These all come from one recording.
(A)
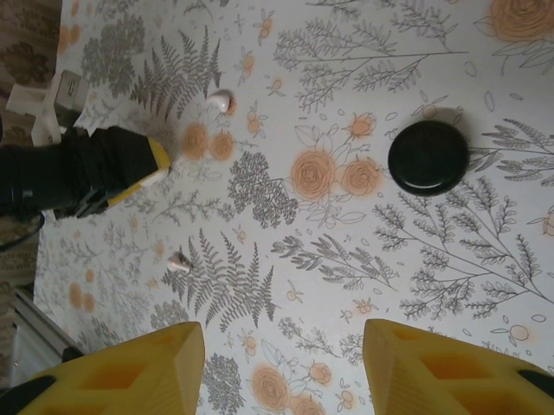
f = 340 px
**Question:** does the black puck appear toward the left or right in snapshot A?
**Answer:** right

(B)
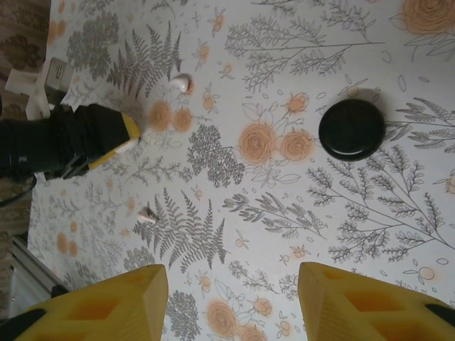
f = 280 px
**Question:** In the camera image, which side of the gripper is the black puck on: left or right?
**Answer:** right

